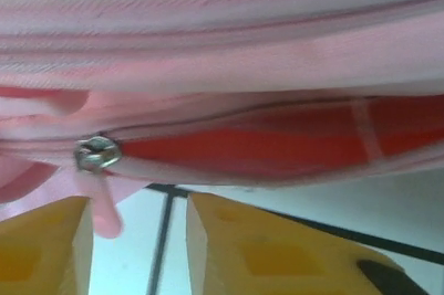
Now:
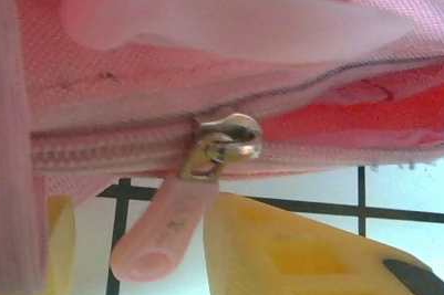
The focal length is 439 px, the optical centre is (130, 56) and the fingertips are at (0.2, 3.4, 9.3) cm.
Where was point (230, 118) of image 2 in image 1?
[93, 139]
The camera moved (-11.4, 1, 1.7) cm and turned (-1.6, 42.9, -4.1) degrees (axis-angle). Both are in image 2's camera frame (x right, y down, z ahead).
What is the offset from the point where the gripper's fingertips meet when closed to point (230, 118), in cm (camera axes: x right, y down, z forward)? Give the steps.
In image 1: (93, 139)
Lens distortion: small
Corrected for the turn = (93, 139) rotated by (1.6, -42.9, 4.1) degrees = (-361, 143)
Shift in x = -361 − 230 = -591 px
Pixels from centre = -361 − 130 = -491 px
Depth = (focal length × move right − pixels from centre × move ahead) ÷ shift = (439 × (-11.4) − (-491) × 1.7) ÷ (-591) = (-5004.6 − (-834.7)) ÷ (-591) = -4169.9 ÷ (-591) = 7.1 cm
Right of the camera = (x − centre x) × depth ÷ focal length = (230 − 130) × 7.1 ÷ 439 = 1.6 cm
Down from the camera = (y − centre y) × depth ÷ focal length = (118 − 56) × 7.1 ÷ 439 = 1.0 cm
From the fingertips = (right, down, depth) − fingertips = (1.6, 1.0, 7.1) − (0.2, 3.4, 9.3) = (1.4, -2.4, -2.2) cm
Would closing now pinch that exact spot? no
